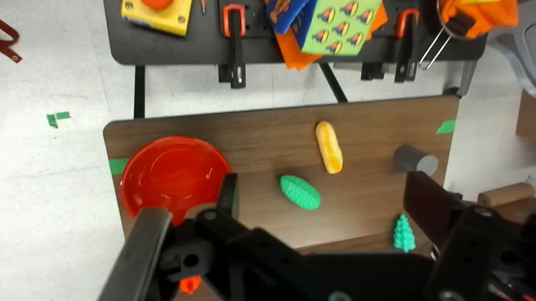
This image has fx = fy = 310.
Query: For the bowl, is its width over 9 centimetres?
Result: Yep.
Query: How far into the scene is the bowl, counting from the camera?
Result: 49.0 centimetres.
